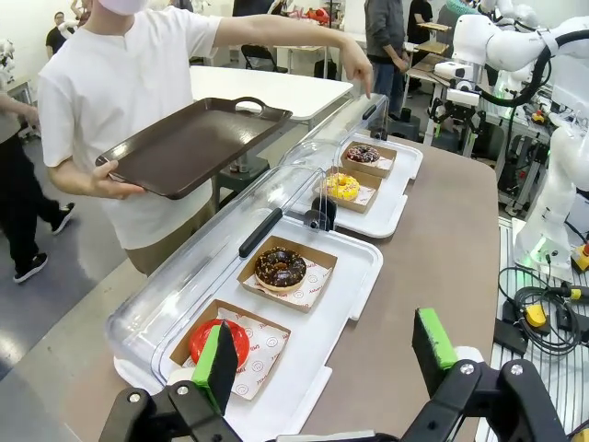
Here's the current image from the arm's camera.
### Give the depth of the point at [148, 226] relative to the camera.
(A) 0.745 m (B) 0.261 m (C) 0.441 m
A

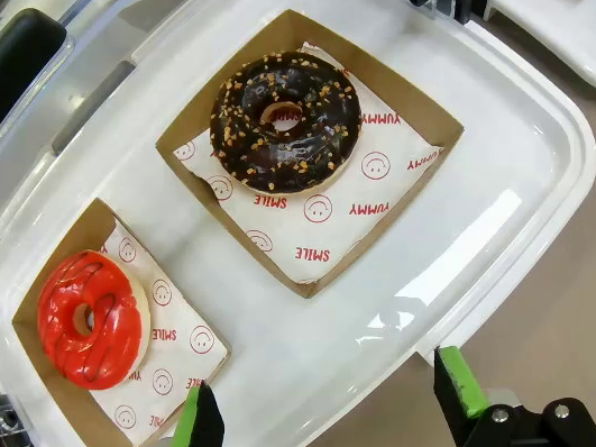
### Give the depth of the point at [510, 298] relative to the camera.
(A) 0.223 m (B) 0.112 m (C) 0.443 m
A

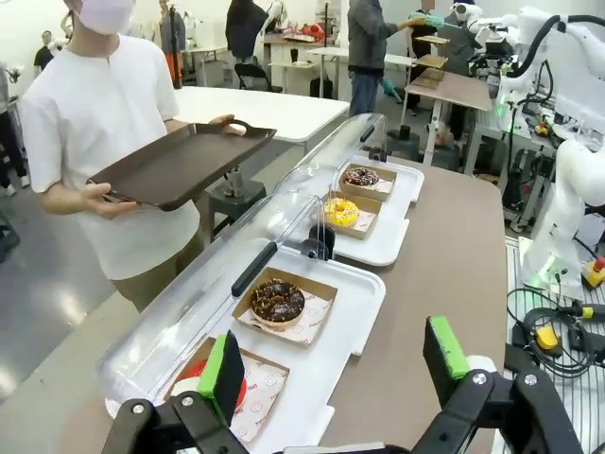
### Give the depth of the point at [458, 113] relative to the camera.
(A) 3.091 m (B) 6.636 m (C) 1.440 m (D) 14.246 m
A

